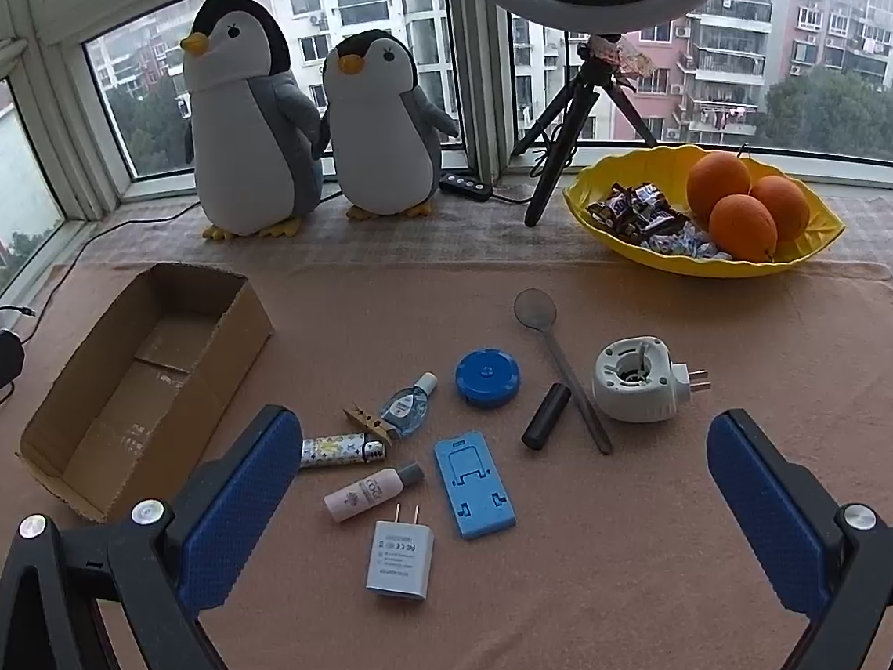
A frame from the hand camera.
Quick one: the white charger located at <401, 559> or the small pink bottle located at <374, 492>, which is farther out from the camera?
the small pink bottle

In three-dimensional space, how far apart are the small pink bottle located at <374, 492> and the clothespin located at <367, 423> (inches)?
2.2 in

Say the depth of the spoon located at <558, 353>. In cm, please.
39.0 cm

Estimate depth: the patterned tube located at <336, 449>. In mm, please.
326 mm

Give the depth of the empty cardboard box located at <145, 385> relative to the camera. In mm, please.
377 mm

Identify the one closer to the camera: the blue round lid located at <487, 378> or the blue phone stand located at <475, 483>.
the blue phone stand

